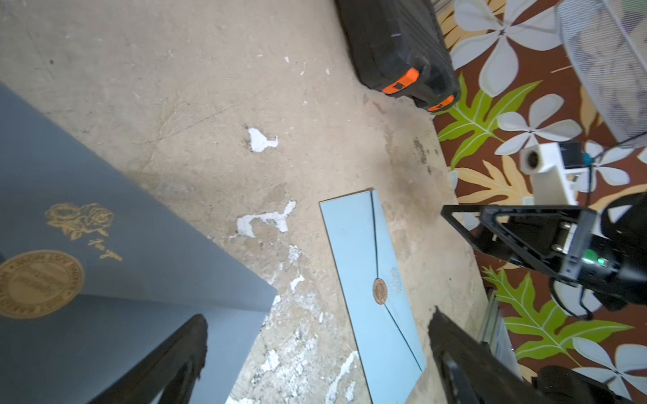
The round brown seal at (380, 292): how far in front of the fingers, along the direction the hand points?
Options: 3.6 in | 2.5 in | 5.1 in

5.1 in

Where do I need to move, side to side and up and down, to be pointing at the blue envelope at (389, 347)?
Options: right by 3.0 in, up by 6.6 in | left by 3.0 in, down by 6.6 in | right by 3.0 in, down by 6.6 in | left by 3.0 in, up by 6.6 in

right by 3.0 in, down by 6.6 in

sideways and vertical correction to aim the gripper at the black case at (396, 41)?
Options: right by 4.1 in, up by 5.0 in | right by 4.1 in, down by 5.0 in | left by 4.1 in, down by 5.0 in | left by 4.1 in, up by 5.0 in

right by 4.1 in, up by 5.0 in

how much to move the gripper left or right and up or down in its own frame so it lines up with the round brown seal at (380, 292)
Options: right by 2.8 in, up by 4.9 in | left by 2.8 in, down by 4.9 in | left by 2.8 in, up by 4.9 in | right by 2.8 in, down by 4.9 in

right by 2.8 in, down by 4.9 in

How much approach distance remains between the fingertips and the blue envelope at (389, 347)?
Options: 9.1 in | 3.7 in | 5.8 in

3.7 in

